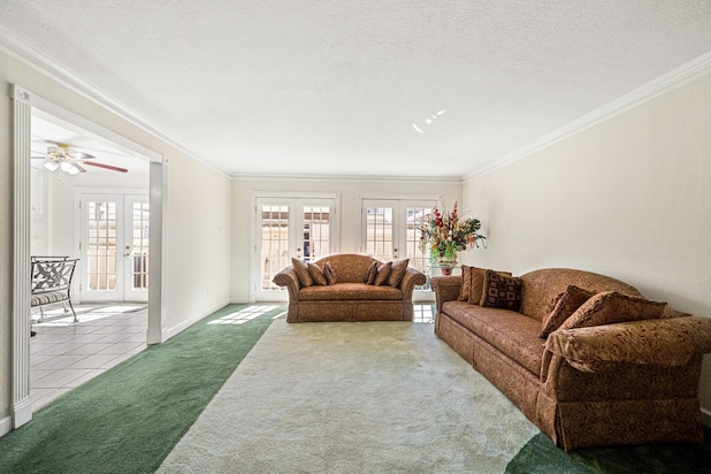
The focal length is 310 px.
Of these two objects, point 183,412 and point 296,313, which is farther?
point 296,313

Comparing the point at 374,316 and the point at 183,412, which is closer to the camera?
the point at 183,412

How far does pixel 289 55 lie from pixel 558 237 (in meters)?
3.29

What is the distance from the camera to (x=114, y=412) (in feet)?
7.14

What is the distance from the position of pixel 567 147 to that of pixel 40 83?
466 centimetres

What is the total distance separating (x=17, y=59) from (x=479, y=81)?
124 inches

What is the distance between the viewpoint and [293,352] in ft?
11.0

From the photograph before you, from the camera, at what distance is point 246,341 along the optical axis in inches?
147

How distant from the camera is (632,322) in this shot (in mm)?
1861

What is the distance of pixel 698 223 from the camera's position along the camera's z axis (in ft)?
7.11

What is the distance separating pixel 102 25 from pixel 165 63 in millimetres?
415

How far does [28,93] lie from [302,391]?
9.26ft

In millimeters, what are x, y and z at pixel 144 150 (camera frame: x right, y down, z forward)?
(-2227, -916, 3269)

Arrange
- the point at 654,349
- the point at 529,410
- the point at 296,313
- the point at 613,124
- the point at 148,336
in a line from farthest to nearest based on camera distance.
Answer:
1. the point at 296,313
2. the point at 148,336
3. the point at 613,124
4. the point at 529,410
5. the point at 654,349

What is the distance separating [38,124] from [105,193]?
264cm

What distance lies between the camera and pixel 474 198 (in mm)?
5620

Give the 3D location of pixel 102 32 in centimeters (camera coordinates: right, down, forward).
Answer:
(-152, -123, 186)

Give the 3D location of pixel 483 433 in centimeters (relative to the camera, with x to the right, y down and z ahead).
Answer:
(81, 124, 199)

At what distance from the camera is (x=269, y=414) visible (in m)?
2.17

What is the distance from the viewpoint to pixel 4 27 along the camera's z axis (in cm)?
181

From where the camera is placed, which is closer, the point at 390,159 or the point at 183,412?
the point at 183,412

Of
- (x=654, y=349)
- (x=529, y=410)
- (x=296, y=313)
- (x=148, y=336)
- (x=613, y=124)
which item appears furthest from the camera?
(x=296, y=313)

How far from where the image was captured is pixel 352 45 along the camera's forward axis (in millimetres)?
1973
